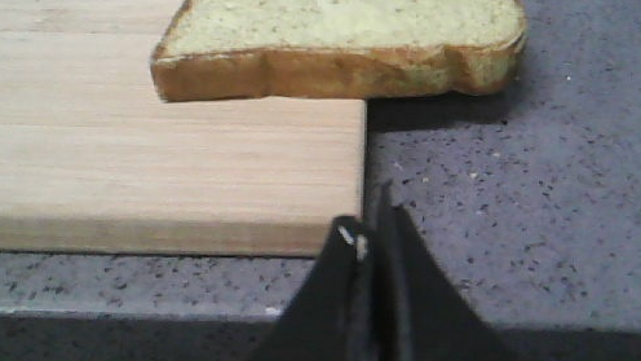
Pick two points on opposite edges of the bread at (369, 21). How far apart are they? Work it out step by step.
Physical size ≈ 14.0 cm
Endpoints: (173, 24), (525, 19)
Apparent size = √((525 - 173)² + (24 - 19)²) = 352 px
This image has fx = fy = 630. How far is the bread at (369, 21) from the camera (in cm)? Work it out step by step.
Depth = focal length × physical size / apparent size = 630 × 14.0 / 352 = 25.1 cm
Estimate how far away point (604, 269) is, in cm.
18.9
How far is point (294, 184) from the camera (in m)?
0.20
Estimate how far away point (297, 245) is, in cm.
18.7
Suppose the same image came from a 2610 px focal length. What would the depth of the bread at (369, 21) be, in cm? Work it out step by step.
Depth = focal length × physical size / apparent size = 2610 × 14.0 / 352 = 103.8 cm
